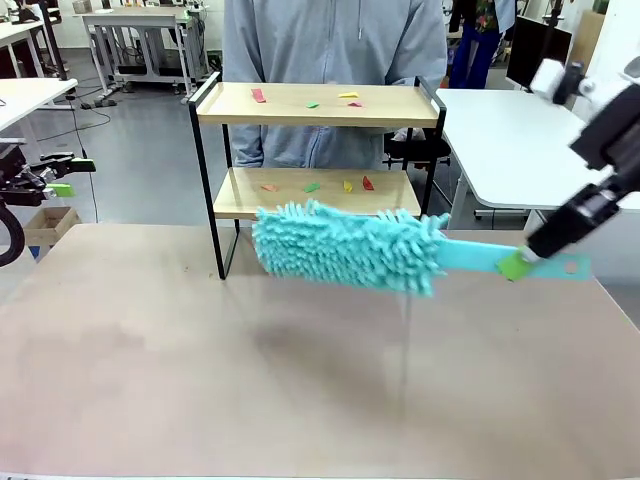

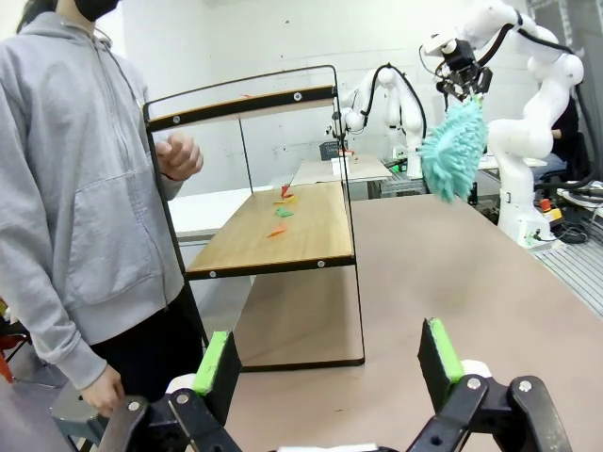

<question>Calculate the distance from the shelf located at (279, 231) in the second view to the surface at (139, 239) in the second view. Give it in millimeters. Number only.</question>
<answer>249</answer>
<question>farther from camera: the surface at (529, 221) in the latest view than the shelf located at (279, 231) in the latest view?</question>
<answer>Yes.</answer>
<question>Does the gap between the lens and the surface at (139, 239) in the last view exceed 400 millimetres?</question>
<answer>Yes.</answer>
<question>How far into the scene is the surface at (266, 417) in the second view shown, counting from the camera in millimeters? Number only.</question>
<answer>355</answer>
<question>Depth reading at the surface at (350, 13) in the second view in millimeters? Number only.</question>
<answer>3140</answer>
